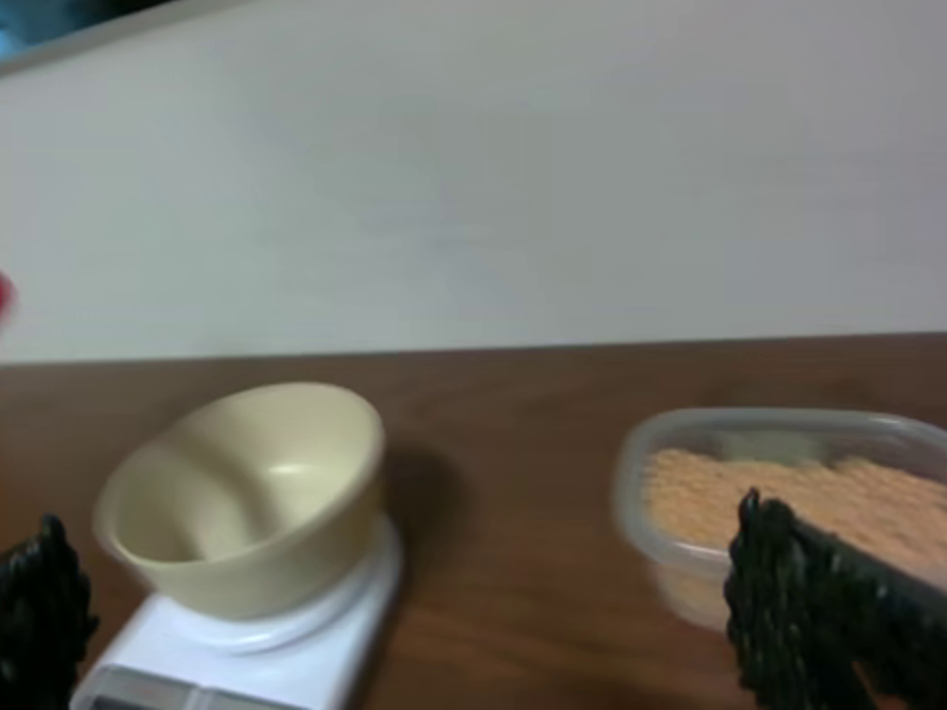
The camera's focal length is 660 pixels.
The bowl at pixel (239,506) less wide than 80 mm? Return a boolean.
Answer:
False
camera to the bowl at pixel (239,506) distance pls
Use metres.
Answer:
Somewhere near 0.445 m.
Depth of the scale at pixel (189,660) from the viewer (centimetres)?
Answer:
The scale at pixel (189,660) sits about 36.6 cm away.
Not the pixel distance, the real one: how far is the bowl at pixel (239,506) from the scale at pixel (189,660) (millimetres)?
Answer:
Around 104 mm, point to point.
